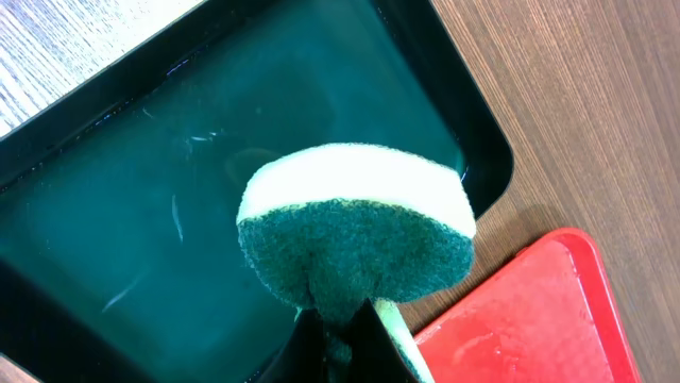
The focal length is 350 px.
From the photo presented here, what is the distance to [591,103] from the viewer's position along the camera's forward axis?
11.66 inches

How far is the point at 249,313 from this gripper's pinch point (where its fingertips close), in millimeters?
141

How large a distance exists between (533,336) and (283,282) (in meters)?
0.303

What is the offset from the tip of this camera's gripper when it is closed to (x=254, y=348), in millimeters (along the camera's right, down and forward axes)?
(-54, 66, 126)

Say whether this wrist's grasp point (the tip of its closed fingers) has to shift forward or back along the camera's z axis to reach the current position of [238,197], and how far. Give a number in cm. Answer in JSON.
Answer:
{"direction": "forward", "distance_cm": 11.2}

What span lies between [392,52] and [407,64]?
0.042 feet

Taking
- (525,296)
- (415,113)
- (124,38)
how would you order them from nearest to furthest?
(124,38), (415,113), (525,296)

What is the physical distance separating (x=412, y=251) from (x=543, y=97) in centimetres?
26.3

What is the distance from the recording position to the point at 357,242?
0.256 ft

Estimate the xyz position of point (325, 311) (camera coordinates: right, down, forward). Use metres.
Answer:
(-0.004, 0.028, 0.082)

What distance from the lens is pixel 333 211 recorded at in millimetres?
73

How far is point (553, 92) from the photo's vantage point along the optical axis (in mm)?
281

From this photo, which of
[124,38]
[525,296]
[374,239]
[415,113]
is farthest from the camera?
[525,296]

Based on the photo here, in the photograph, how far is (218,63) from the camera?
0.195 metres

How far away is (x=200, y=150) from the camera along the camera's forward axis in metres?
0.197

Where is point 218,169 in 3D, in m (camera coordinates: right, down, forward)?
(-0.072, -0.013, 0.202)

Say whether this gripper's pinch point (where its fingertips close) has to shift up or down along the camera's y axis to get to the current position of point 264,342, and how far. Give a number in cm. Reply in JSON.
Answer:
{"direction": "down", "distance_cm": 6.3}

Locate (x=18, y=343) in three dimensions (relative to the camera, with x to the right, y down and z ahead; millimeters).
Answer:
(-146, 68, 155)

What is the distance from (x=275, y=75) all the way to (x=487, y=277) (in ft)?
0.733

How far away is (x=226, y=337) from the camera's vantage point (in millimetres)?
215

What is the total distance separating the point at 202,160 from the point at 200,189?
1.7 cm

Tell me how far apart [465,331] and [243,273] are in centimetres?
18.4

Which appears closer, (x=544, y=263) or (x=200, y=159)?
(x=200, y=159)

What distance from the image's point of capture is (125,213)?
18.8cm

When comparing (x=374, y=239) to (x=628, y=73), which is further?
(x=628, y=73)

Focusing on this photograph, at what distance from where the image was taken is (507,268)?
27.9 cm

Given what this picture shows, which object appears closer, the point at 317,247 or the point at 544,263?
the point at 317,247
